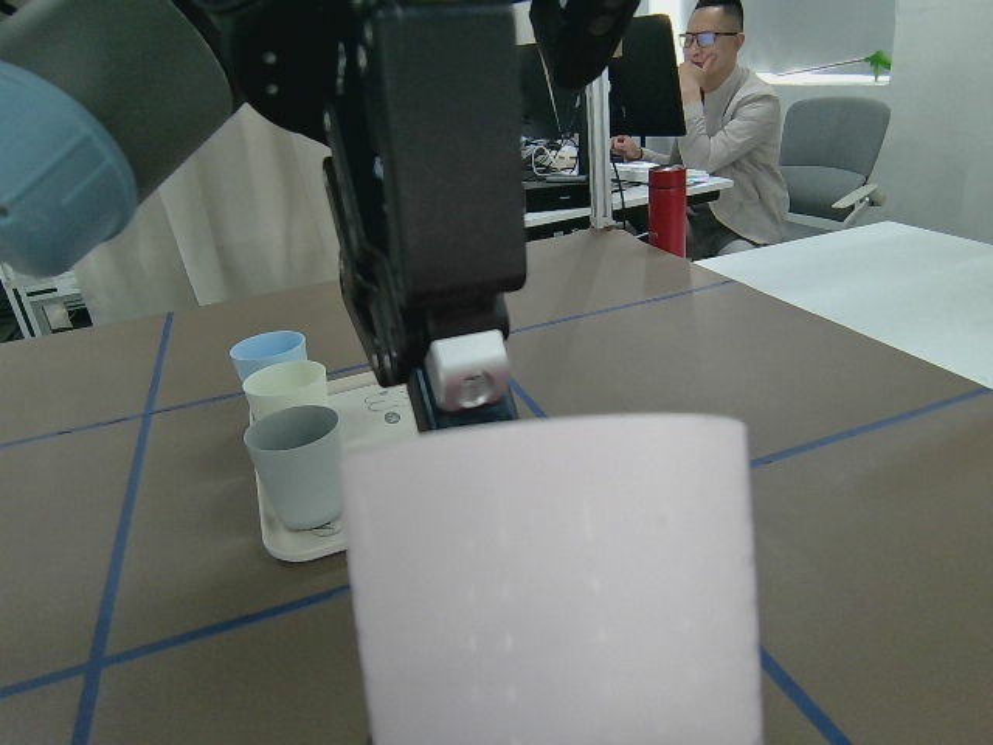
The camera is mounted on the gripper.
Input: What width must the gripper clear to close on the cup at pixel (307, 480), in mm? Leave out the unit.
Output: 66
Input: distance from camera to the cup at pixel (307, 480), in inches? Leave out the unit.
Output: 22
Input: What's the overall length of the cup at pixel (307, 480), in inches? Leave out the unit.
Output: 4
